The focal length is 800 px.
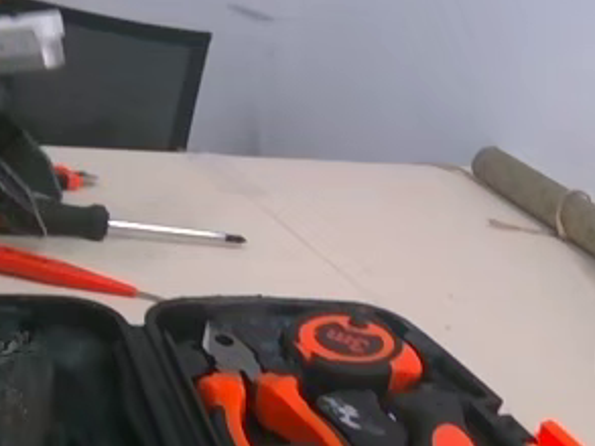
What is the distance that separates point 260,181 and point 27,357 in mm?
657

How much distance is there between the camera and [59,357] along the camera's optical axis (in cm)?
35.2

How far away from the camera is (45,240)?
1.669ft

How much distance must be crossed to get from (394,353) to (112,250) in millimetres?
218

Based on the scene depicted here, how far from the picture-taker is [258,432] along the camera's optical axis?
0.330 m

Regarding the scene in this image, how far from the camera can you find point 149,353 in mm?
346

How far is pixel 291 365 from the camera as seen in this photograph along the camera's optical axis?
14.41 inches

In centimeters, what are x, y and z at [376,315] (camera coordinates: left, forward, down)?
(-4.2, 43.1, 5.1)

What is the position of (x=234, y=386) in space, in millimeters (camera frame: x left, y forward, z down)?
(27, 335, 70)

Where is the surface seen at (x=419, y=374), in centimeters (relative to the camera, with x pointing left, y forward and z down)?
(-5.8, 37.9, 7.3)

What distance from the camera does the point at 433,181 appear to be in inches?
33.77

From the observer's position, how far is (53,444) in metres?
0.278

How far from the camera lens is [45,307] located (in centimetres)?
36.9

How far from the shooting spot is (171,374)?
336 millimetres
